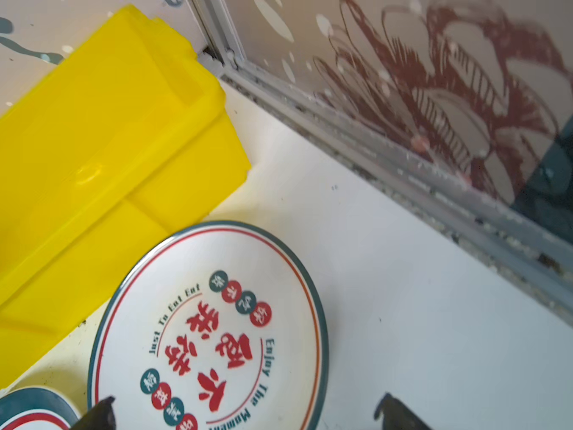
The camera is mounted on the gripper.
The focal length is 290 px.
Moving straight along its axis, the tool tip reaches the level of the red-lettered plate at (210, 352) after 0.113m.
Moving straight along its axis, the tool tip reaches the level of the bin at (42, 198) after 0.334m.
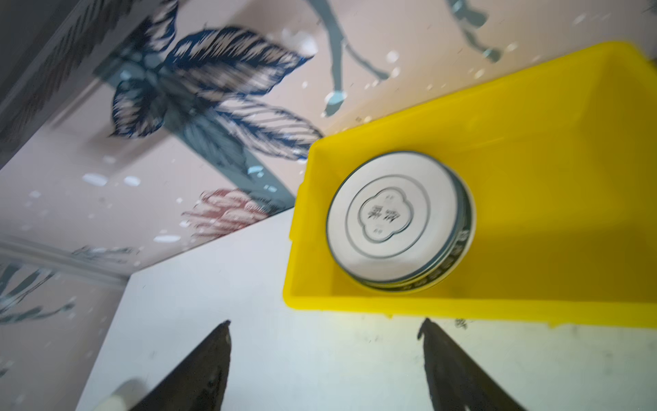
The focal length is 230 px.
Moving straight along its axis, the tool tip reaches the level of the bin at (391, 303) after 0.087m.
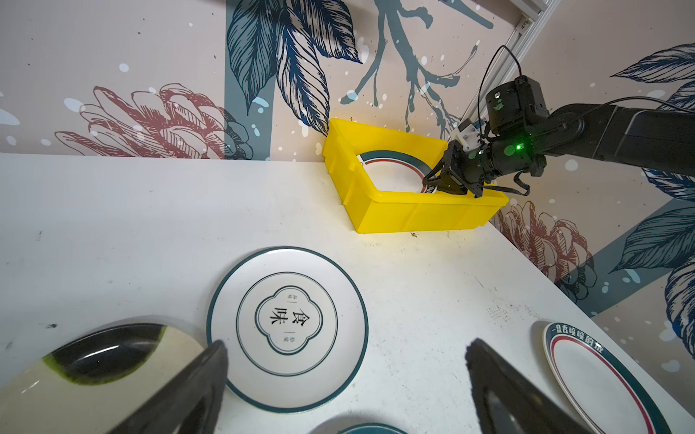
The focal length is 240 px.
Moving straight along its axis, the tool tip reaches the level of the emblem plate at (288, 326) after 0.137m.
